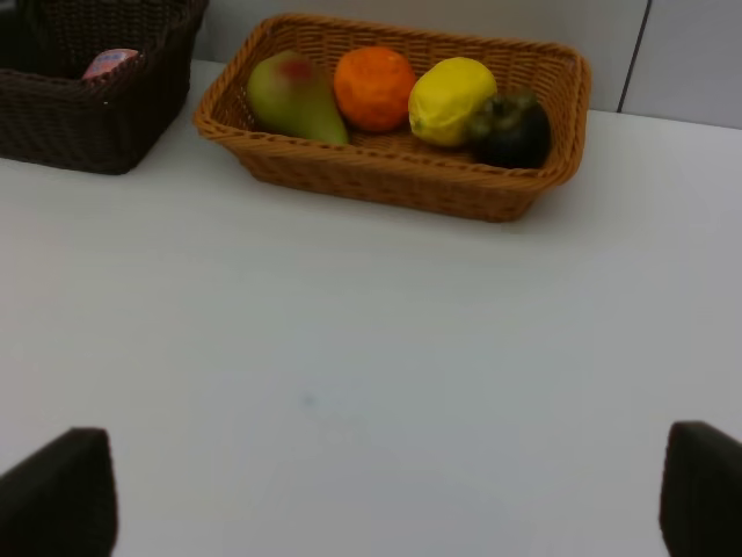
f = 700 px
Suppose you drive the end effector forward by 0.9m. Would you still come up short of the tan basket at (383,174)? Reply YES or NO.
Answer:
NO
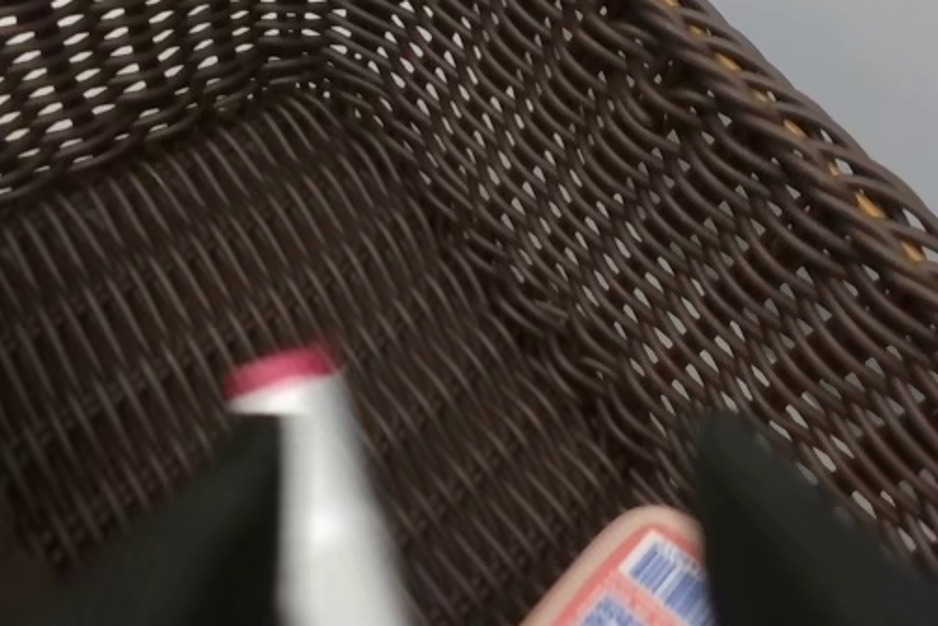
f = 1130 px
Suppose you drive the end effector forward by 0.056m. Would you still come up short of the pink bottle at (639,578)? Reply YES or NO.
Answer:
YES
